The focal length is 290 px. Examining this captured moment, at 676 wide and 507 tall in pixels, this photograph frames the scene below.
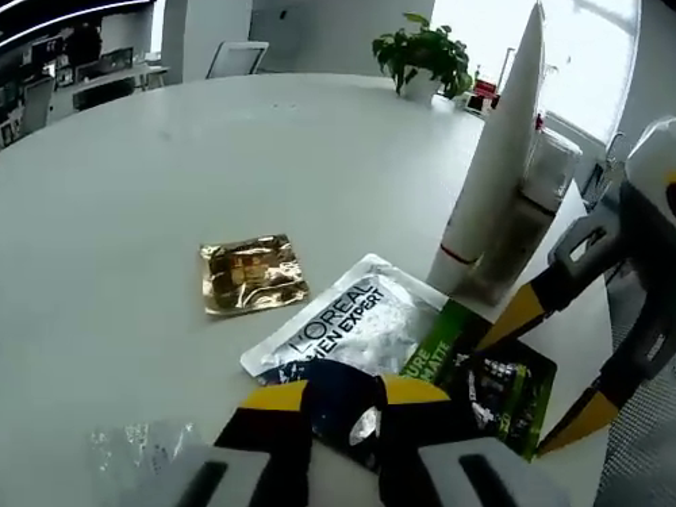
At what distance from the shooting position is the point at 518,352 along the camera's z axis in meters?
0.14

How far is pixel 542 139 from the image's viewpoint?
0.12 metres

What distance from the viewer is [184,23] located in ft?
5.18

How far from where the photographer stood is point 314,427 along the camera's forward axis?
0.351 feet

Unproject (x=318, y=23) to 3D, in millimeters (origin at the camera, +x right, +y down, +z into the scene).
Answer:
(-207, -2342, 2215)

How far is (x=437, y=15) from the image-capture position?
5.518 feet

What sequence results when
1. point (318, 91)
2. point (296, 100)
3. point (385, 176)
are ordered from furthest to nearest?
point (318, 91) → point (296, 100) → point (385, 176)

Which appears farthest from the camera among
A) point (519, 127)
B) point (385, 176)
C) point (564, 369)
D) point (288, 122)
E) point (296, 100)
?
point (296, 100)

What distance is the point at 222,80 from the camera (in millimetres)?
789

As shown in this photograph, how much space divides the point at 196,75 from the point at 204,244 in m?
2.72

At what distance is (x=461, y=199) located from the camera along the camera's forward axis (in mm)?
150

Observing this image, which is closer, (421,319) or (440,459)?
(440,459)

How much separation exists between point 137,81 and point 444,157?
3.19 meters

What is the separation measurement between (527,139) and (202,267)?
0.20m

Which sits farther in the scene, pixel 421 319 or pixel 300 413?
pixel 421 319

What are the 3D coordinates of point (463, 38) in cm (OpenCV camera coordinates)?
(103.6, -177.2, 169.2)

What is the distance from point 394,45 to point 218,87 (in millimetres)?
601

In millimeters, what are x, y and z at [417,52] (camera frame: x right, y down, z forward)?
(259, -659, 739)

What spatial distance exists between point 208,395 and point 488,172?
176 millimetres

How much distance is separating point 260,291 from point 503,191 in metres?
0.15

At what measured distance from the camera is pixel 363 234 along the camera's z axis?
0.725 ft

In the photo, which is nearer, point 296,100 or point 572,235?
point 572,235

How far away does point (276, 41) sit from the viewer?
2.55 metres
